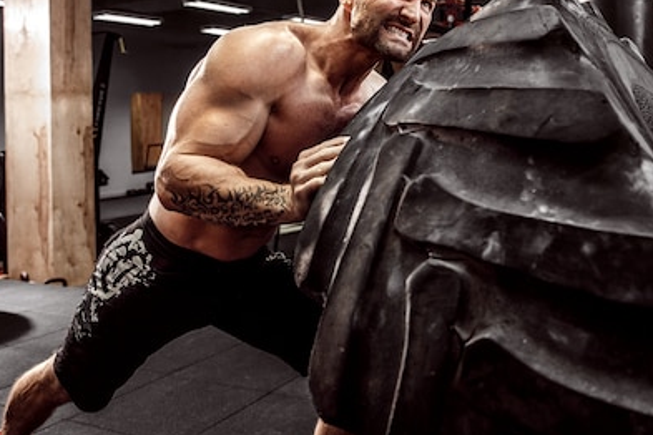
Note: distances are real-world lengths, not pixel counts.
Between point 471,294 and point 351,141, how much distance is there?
217mm

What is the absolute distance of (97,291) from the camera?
63.1 inches

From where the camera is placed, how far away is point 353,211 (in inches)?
22.4

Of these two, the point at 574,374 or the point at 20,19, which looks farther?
the point at 20,19

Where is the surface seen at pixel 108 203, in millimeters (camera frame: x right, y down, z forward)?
(-3466, -241, 11813)

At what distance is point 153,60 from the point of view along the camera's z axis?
1285cm

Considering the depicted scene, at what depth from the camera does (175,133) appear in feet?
4.70

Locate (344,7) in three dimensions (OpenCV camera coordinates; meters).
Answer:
(0.04, -0.41, 1.37)

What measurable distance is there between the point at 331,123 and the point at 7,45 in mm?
3939

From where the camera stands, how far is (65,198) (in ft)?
15.5

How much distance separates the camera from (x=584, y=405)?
1.33ft

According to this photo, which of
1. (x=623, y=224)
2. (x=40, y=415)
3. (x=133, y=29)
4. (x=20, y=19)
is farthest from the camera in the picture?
(x=133, y=29)

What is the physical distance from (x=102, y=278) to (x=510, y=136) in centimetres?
132

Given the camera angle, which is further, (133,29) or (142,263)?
(133,29)

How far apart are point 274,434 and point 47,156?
9.65ft

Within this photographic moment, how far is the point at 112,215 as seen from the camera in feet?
36.3

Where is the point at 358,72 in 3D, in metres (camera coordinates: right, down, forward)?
(0.07, -0.30, 1.47)

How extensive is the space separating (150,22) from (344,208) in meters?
10.9

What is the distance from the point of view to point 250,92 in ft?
4.62

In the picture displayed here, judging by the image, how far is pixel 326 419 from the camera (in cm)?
52

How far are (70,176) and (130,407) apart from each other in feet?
8.09

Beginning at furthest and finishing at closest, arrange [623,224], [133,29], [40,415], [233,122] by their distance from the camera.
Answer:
[133,29] > [40,415] > [233,122] > [623,224]

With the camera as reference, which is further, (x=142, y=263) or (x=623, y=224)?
(x=142, y=263)
